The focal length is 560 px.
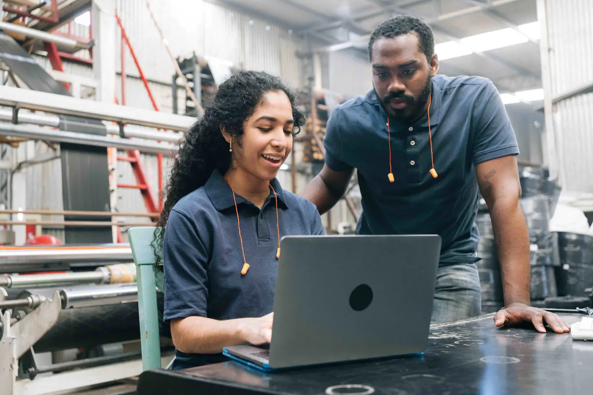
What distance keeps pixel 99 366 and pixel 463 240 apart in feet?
5.80

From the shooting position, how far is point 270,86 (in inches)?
58.6

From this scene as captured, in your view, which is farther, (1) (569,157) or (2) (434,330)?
(1) (569,157)

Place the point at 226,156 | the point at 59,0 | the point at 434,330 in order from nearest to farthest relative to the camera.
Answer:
the point at 434,330
the point at 226,156
the point at 59,0

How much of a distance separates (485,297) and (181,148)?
10.2ft

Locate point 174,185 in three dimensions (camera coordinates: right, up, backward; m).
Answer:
(-0.33, 0.03, -1.53)

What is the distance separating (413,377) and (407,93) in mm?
1141

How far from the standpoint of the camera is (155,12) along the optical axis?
775 cm

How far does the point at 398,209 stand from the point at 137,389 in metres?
1.25

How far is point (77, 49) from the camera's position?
16.3 feet

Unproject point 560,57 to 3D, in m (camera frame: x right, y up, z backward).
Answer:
(2.92, 1.55, -6.16)

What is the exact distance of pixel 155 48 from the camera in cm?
789

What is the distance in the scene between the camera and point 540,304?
3.83 metres

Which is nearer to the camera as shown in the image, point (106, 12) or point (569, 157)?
point (106, 12)

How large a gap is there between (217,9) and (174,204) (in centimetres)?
764

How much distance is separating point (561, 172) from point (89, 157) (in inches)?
190

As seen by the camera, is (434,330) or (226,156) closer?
(434,330)

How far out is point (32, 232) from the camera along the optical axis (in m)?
5.84

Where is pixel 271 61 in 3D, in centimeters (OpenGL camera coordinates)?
(-42, 230, -940)

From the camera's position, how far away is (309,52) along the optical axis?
9667 mm

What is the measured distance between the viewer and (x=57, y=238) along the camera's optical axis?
6.23 metres

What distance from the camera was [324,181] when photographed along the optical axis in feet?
6.85

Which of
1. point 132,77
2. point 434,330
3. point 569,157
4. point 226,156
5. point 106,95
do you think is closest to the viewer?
point 434,330
